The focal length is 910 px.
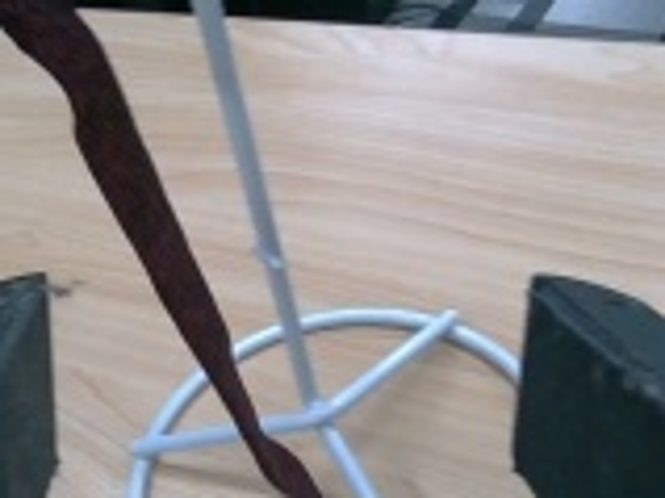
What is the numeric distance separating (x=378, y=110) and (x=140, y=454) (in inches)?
8.03

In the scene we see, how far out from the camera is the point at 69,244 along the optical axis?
1.289 feet

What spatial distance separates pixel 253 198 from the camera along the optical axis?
22.0cm

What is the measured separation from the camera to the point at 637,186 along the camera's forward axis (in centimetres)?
35.7

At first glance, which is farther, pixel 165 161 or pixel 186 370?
pixel 165 161

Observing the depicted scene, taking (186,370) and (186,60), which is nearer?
(186,370)

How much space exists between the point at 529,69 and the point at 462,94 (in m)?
0.033

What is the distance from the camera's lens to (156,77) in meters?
0.488

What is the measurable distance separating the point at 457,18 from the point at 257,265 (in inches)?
60.35

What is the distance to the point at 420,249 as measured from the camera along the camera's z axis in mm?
350

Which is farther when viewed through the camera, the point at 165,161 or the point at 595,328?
the point at 165,161

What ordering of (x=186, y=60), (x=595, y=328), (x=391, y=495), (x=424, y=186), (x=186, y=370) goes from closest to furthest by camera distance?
(x=595, y=328) < (x=391, y=495) < (x=186, y=370) < (x=424, y=186) < (x=186, y=60)

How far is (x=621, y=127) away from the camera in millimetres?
385

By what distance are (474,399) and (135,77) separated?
0.942ft

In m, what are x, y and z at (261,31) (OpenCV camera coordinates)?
(-0.040, -0.118, 0.503)

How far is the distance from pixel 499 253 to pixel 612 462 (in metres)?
0.259

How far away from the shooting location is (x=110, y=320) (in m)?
0.351

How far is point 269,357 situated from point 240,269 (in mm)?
51

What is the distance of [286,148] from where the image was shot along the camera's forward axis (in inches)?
16.36

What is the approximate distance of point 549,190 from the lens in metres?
0.364

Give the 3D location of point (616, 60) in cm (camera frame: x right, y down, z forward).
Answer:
(12.2, -8.2, 42.1)

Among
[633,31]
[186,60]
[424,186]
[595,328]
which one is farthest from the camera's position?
[633,31]

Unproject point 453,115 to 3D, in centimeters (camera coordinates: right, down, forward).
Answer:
(5.1, -5.8, 41.1)
